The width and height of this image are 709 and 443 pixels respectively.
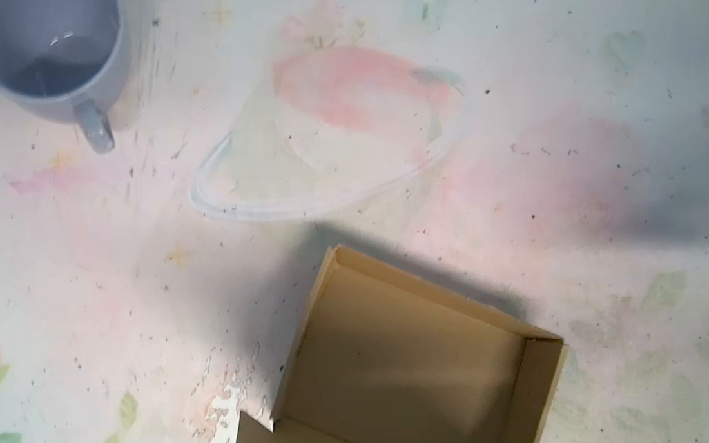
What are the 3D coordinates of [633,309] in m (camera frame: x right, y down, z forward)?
(0.248, 0.081, 0.462)

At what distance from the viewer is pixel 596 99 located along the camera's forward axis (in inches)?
19.70

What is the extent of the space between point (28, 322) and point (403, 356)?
0.339 metres

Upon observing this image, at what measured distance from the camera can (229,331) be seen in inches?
14.42

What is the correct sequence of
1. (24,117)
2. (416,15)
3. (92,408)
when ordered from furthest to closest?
(416,15)
(24,117)
(92,408)

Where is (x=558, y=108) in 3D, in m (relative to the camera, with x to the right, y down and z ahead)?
(0.184, -0.094, 0.489)

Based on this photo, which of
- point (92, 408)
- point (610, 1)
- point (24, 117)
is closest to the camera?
point (92, 408)

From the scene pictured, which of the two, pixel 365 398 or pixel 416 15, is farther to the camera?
pixel 416 15

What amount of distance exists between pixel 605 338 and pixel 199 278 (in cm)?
37.7

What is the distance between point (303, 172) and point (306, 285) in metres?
0.099

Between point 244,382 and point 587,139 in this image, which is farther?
point 587,139

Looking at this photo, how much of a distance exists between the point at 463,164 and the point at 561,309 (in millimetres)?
153

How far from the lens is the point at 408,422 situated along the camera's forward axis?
1.265ft

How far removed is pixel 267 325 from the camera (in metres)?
0.375

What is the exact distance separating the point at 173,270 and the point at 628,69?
472 millimetres

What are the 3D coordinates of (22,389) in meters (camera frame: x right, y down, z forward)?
(-0.288, 0.134, 0.311)

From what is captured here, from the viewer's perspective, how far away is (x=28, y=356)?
318mm

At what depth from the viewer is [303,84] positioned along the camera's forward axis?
43.3 cm

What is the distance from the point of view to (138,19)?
0.408 metres

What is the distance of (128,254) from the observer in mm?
359

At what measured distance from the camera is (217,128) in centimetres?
40.4

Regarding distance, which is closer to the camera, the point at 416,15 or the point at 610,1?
the point at 416,15

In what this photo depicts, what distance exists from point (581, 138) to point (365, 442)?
33.8 centimetres
